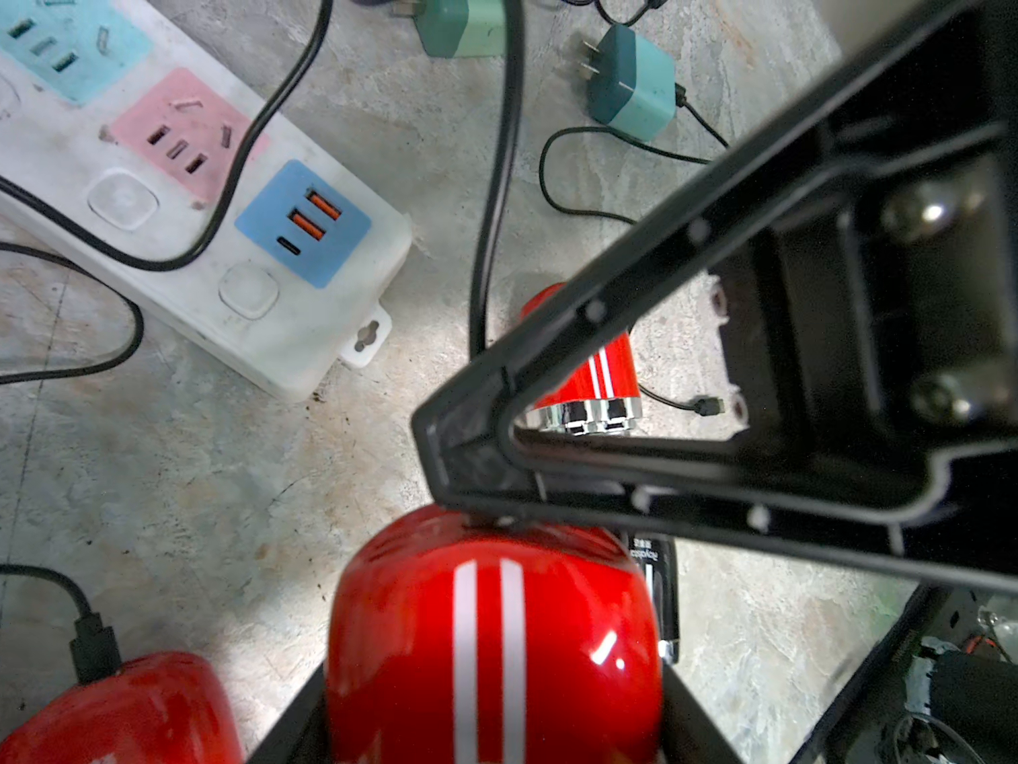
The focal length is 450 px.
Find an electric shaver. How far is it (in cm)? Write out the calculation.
Position in the image: (489, 652)
Edges: (327, 654), (658, 654)
Apparent span = 658 - 327 = 331 px
True span ~ 5.0 cm
Distance from the camera = focal length * true span / apparent span = 450 * 5.0 / 331 = 6.8 cm
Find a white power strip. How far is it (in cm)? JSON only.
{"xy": [276, 330], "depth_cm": 15.1}
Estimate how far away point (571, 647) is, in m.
0.07
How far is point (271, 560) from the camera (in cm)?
16.6
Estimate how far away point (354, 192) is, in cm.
17.1
